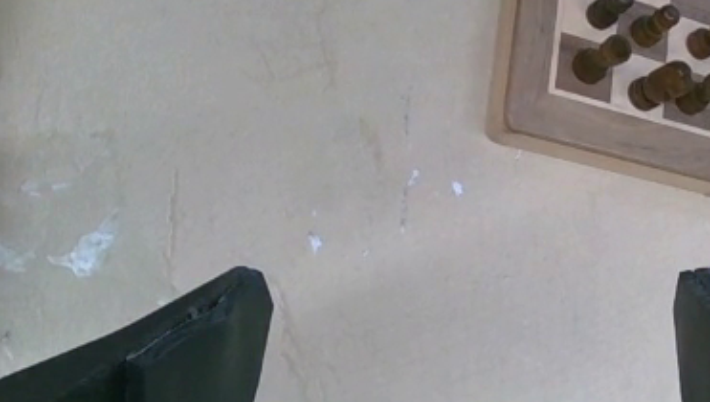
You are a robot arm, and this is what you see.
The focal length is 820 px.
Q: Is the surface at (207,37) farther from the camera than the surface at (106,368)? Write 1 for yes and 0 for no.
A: 1
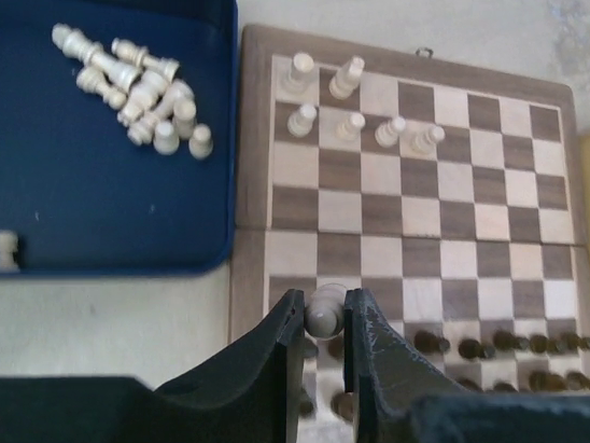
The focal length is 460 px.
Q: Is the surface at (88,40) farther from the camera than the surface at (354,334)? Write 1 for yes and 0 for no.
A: 1
